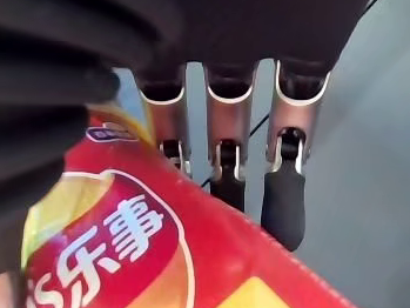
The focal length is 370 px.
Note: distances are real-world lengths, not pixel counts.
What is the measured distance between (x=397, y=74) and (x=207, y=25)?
216 mm

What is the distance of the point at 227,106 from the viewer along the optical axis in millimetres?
117

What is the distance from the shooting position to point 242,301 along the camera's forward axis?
0.228ft

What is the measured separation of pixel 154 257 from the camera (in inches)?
3.04

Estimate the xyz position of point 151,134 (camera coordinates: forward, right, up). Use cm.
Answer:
(13.0, -1.9, 0.6)

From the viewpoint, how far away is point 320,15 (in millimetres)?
74

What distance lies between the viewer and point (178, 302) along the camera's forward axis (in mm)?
71

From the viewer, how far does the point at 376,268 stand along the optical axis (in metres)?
0.231

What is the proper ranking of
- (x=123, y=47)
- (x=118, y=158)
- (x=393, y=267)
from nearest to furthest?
(x=123, y=47), (x=118, y=158), (x=393, y=267)

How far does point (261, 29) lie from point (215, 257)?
0.156 feet

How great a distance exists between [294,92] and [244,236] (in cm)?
5.0

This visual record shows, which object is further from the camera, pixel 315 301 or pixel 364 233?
pixel 364 233

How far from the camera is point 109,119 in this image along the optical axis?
0.112 meters

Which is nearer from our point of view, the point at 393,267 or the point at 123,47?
the point at 123,47

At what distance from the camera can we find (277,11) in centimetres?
7.2

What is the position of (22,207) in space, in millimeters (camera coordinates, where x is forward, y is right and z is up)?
(65, -32, -9)

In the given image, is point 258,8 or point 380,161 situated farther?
point 380,161

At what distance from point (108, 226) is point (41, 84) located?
39mm

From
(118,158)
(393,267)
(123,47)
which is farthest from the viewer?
(393,267)

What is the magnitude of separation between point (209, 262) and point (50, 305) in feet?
0.120

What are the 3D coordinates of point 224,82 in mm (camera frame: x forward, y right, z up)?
(107, 6, 20)

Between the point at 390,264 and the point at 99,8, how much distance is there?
237 mm

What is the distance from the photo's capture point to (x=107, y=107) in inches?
4.47
